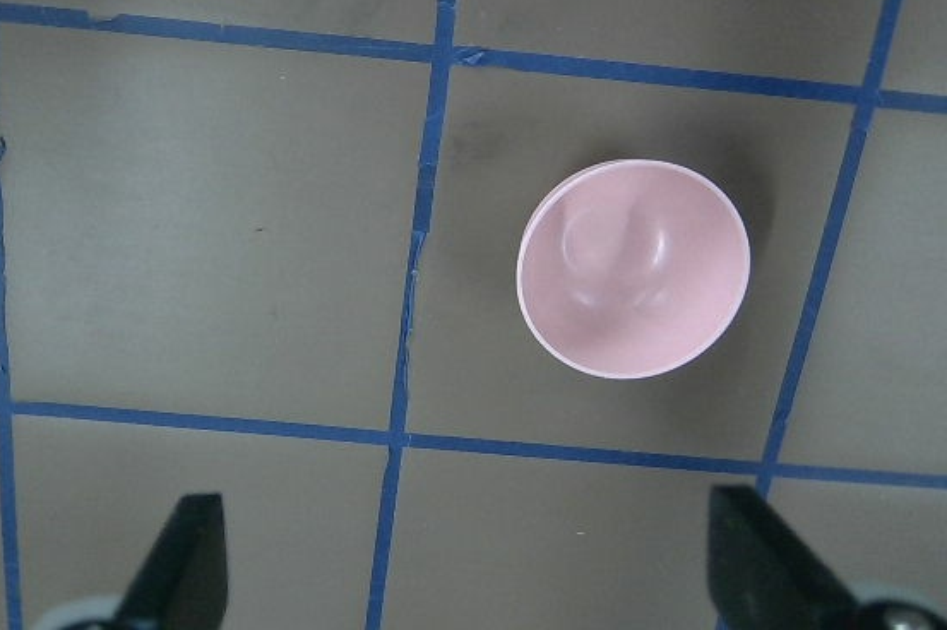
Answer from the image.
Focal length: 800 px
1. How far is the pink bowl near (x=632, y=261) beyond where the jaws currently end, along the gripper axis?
299 mm.
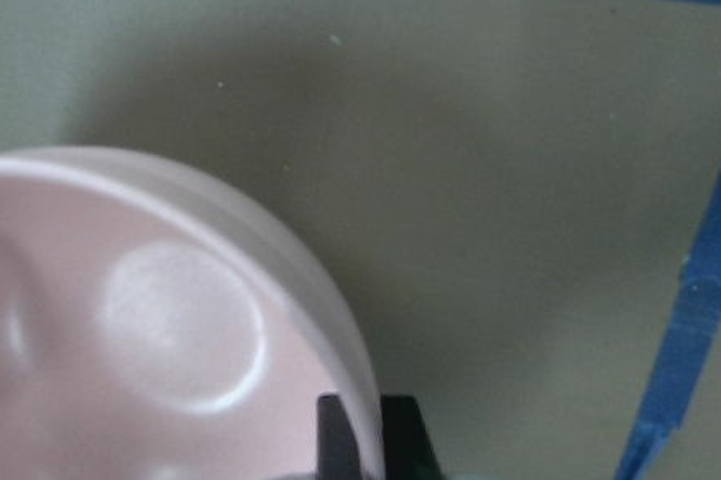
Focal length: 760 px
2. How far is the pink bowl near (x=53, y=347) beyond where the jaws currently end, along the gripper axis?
27 mm.
